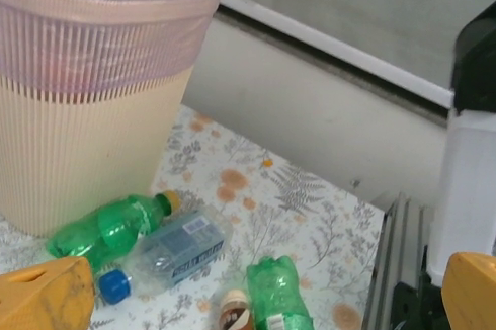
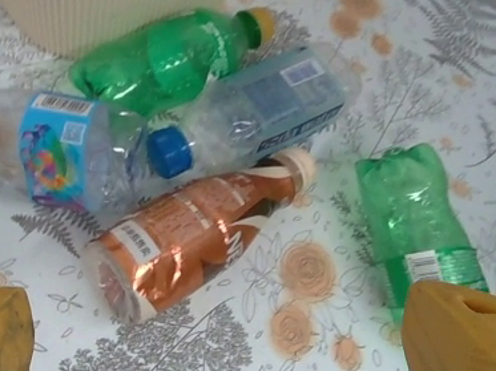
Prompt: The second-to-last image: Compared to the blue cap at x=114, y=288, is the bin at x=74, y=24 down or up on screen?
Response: up

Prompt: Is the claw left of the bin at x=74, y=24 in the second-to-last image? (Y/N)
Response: N

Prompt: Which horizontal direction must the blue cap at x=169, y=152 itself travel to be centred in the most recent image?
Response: right

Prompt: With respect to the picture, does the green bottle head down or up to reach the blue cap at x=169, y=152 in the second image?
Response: up

